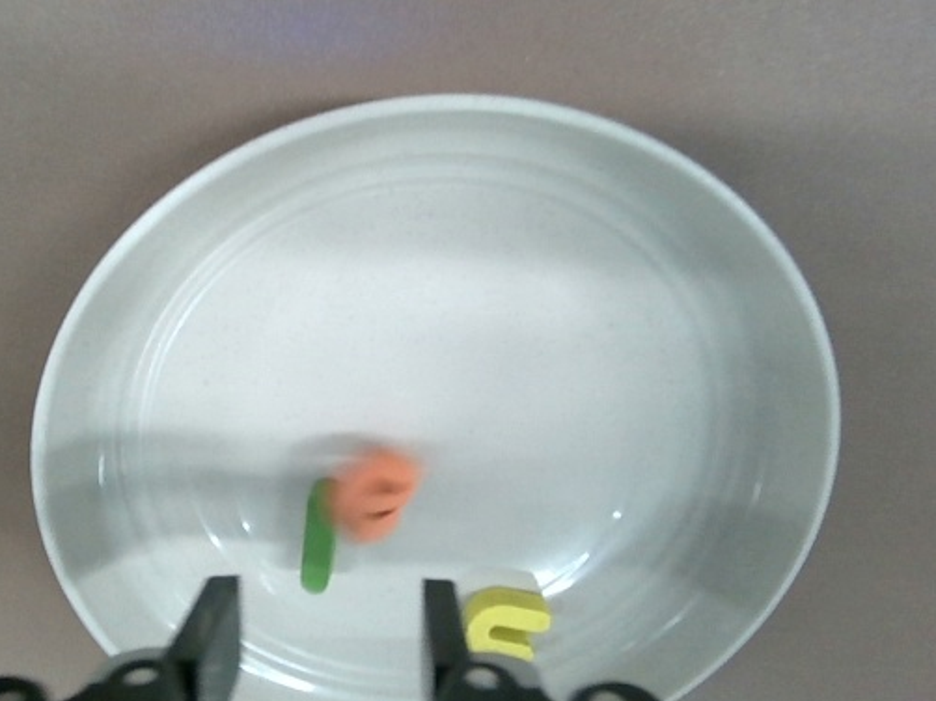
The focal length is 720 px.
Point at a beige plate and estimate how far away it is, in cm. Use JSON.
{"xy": [675, 282], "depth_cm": 17.4}
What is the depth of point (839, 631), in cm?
23.6
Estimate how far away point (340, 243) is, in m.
0.172
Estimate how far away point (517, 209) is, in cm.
16.8
